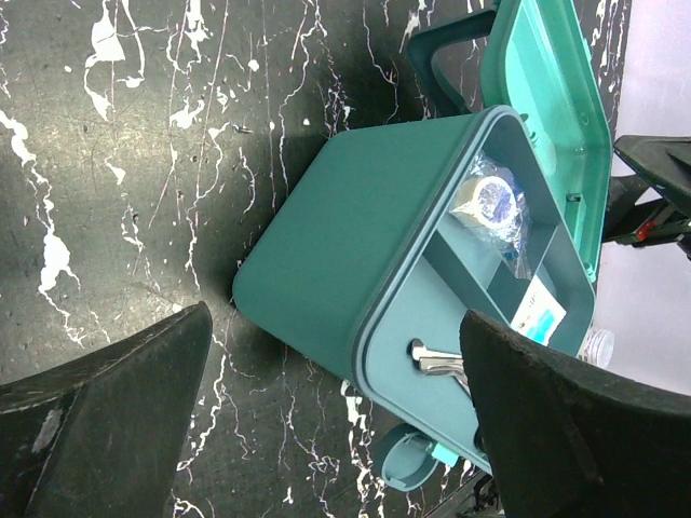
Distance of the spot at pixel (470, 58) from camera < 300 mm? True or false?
false
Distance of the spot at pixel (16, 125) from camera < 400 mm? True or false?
true
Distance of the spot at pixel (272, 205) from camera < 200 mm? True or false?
false
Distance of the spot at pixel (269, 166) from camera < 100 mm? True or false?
false
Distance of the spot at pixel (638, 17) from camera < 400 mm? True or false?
false
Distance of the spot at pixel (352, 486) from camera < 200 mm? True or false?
false
